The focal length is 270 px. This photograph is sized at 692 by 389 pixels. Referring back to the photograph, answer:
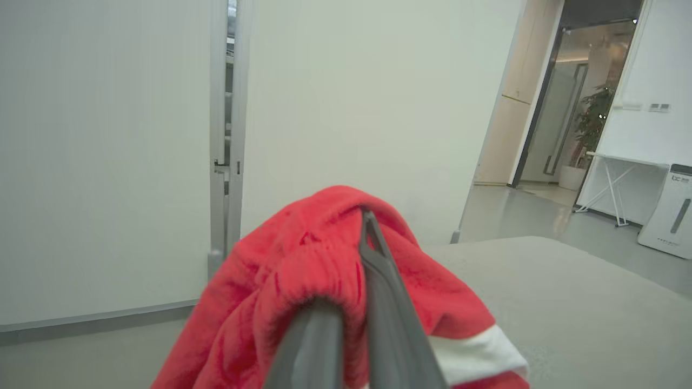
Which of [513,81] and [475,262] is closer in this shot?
[475,262]

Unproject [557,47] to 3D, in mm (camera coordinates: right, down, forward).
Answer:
(2855, -1978, 3427)

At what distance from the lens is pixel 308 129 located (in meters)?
0.760

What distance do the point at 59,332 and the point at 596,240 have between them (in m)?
3.439

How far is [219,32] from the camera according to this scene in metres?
0.603

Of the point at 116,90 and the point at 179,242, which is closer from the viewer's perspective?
the point at 116,90

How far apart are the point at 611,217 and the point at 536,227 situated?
4.323 ft

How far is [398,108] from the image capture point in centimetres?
86.7

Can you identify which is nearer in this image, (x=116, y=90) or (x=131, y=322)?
(x=116, y=90)

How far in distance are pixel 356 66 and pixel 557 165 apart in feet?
15.871

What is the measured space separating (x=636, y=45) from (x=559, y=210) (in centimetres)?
192.0

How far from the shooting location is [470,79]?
37.82 inches

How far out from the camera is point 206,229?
2.382 ft

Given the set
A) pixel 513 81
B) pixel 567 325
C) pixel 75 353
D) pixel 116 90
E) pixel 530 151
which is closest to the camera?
pixel 567 325

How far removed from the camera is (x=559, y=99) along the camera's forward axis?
3787 mm

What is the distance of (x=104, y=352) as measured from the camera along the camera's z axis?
0.634 m

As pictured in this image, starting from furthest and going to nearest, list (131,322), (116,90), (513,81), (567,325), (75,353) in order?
(513,81)
(131,322)
(75,353)
(116,90)
(567,325)

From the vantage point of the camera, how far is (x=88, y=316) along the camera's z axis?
2.154ft

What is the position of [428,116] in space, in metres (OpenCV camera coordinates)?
(0.296, -0.274, 0.929)

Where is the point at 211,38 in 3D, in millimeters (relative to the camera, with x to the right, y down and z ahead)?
(-306, -360, 598)

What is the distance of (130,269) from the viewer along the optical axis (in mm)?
669

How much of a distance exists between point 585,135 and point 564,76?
0.942m

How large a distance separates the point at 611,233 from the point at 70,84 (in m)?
3.864
